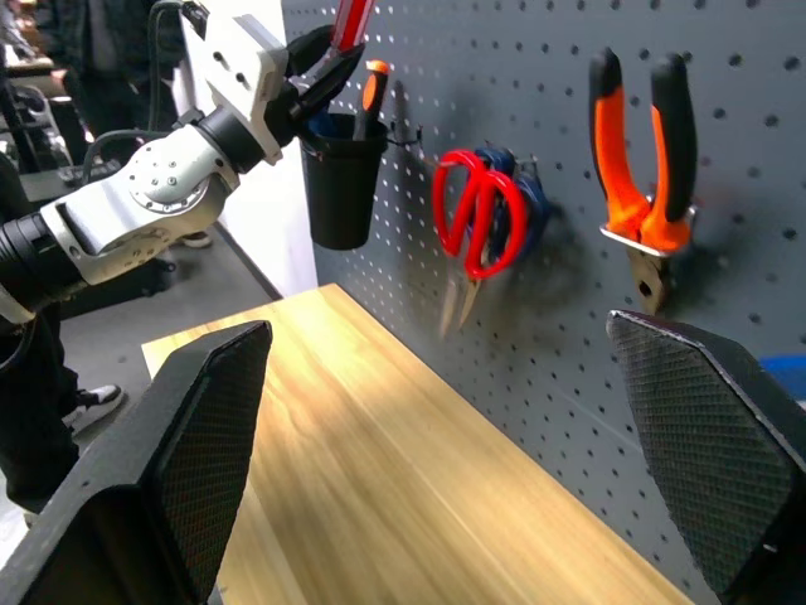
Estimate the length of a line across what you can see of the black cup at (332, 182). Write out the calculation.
Real size ≈ 6.6 cm
Endpoints: (305, 182), (375, 182)
Apparent size = 375 - 305 = 70 px
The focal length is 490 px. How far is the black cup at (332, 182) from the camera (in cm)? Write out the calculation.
Distance = focal length × real size / apparent size = 490 × 6.6 / 70 = 46.2 cm
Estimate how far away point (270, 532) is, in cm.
42.4
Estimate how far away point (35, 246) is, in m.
0.312
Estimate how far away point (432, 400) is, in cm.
53.9
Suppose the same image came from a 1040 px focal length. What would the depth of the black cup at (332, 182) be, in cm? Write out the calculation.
Distance = focal length × real size / apparent size = 1040 × 6.6 / 70 = 98.1 cm
